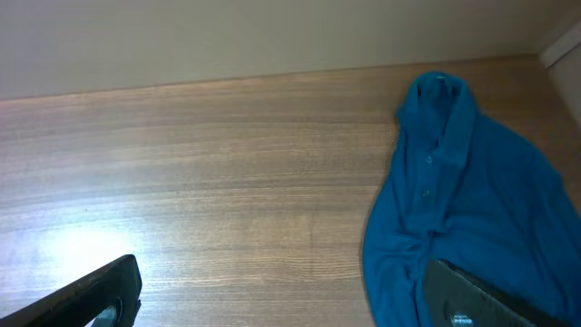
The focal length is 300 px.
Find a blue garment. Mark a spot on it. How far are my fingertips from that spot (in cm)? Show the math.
Where the fingertips would meet: at (287, 270), depth ~ 9.5 cm
Blue garment: at (463, 200), depth ~ 45.0 cm
Forward = object depth - fingertip depth = 45.0 - 9.5 = 35.5 cm
Right of the fingertips ~ 27.1 cm
Down from the fingertips ~ 2.3 cm
Distance = sqrt(forward**2 + right**2 + down**2) = sqrt(35.5**2 + 27.1**2 + 2.3**2) = 44.7 cm
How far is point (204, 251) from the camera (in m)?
0.454
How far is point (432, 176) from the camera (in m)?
0.460
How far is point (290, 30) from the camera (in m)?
0.488
